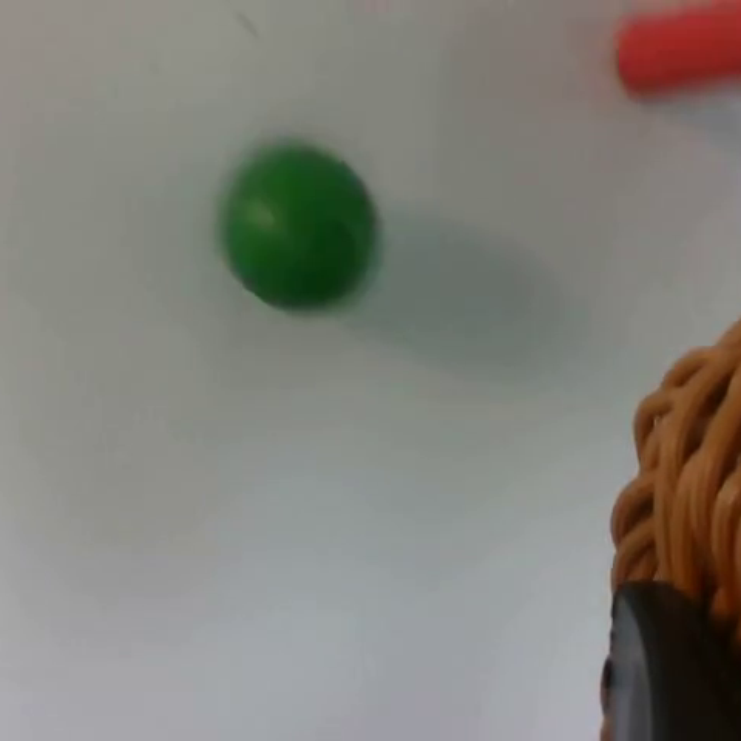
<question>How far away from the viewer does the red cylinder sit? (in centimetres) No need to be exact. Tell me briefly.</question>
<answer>31 centimetres, roughly.</answer>
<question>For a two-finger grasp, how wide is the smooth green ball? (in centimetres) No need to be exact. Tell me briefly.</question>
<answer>Around 4 centimetres, I'd say.</answer>
